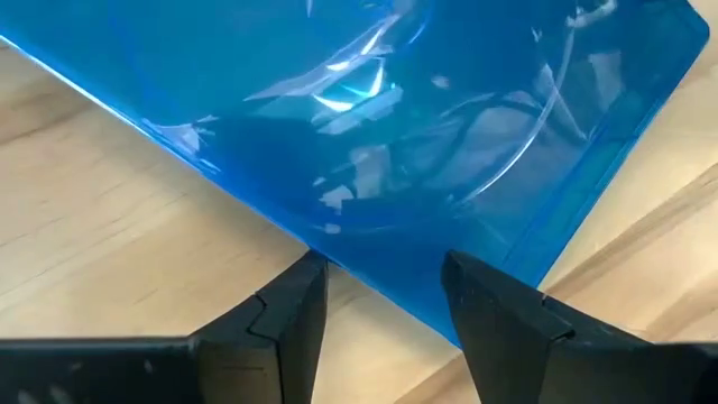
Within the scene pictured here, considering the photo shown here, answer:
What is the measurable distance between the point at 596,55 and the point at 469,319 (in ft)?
0.418

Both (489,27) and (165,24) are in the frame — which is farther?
(489,27)

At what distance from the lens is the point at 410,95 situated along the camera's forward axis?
12.3cm

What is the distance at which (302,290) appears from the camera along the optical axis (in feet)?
0.253

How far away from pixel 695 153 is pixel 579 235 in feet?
0.256

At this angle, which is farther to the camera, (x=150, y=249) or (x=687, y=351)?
(x=150, y=249)

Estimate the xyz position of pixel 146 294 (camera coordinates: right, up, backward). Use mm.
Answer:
(-60, -25, -100)

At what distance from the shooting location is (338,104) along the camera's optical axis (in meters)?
0.116

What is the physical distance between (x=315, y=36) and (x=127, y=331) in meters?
0.102

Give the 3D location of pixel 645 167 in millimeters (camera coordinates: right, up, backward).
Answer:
(125, 17, -158)

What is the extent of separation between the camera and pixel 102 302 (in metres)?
0.096

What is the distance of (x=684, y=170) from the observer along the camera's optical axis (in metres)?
0.166

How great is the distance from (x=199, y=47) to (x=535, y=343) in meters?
0.112

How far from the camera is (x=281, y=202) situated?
11.1 cm

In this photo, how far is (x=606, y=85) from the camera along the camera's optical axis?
0.150 m

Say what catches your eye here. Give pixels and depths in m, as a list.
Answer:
- blue jewel case (426, 146): 0.125 m

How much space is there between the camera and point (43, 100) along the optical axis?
0.300ft

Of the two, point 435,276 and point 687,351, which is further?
point 435,276
